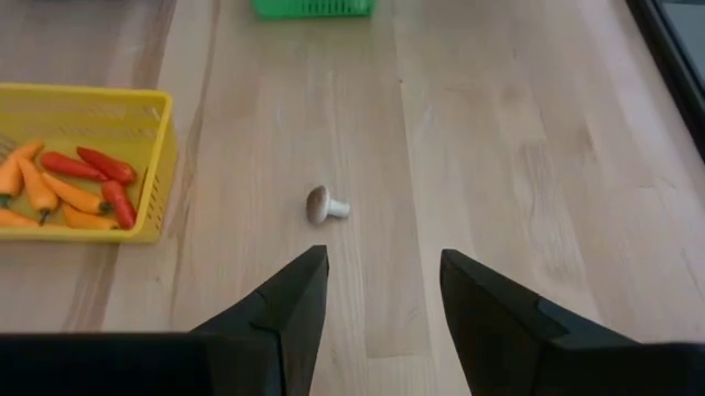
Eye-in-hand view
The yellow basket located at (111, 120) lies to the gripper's left.
